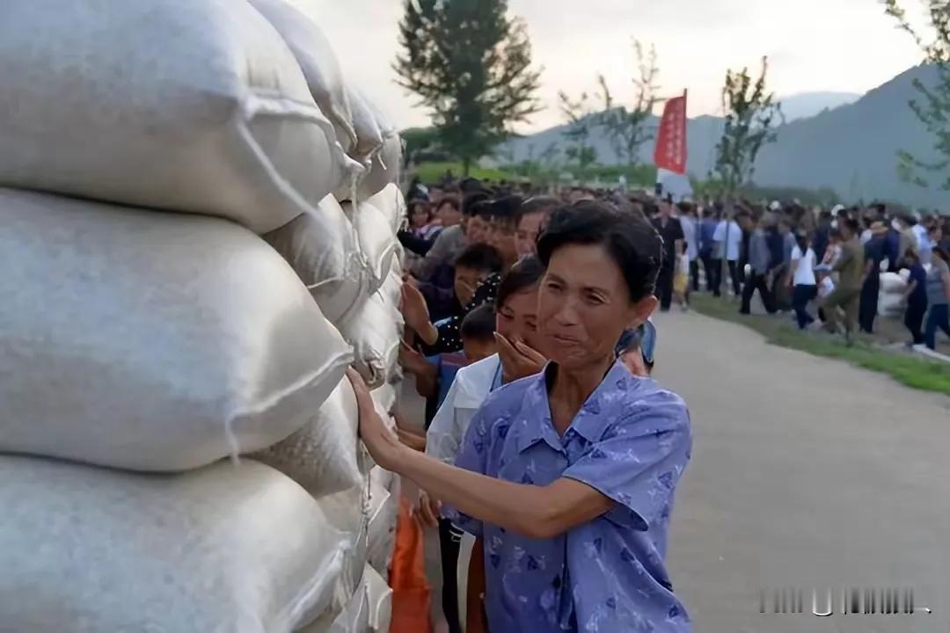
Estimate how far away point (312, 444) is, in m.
1.89
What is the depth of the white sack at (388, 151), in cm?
333.2
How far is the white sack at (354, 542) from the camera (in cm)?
213.9
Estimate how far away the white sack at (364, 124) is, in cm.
247.9
